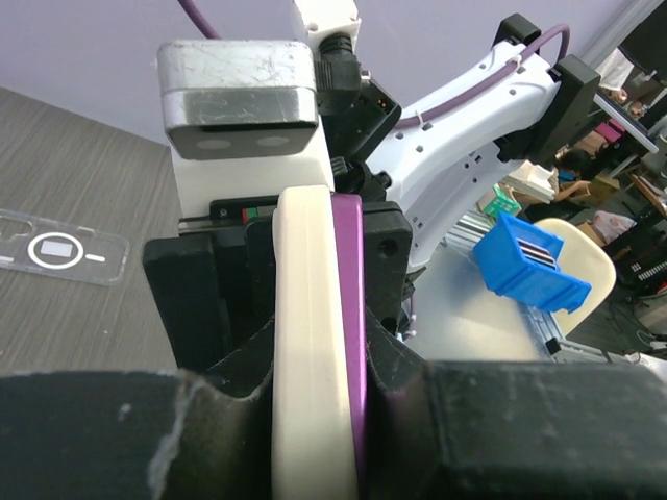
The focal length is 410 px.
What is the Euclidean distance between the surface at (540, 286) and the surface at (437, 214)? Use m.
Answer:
0.508
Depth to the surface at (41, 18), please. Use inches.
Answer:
22.8
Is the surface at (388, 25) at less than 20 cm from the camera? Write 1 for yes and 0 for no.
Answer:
0
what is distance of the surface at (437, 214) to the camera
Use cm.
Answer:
48.1
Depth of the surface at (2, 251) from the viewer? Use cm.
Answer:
45.4
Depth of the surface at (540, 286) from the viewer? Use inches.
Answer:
33.9
